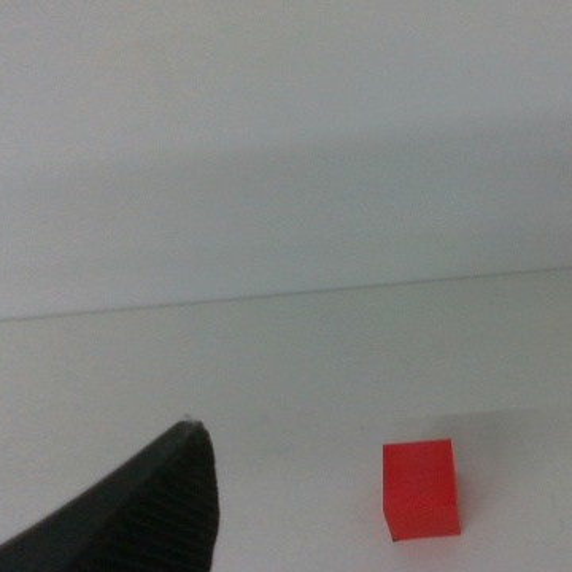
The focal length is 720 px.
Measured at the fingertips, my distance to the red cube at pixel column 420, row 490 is 15.5 in.
